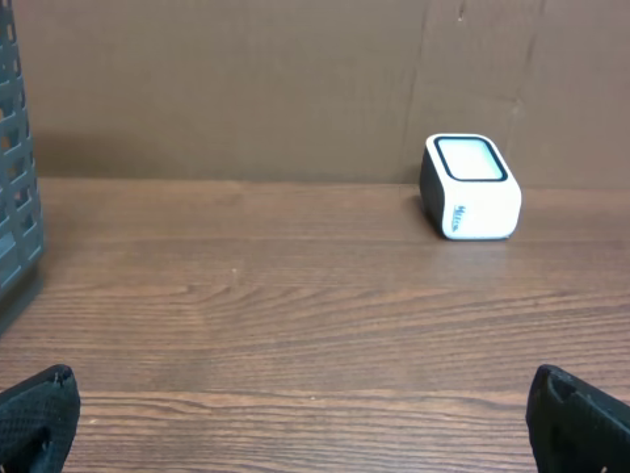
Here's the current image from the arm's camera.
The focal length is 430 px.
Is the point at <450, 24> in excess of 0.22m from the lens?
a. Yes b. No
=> a
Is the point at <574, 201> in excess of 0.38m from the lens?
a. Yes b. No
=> a
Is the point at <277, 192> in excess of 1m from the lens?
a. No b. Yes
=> a
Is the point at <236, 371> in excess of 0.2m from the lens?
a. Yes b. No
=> a
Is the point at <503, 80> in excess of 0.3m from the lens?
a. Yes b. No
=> a
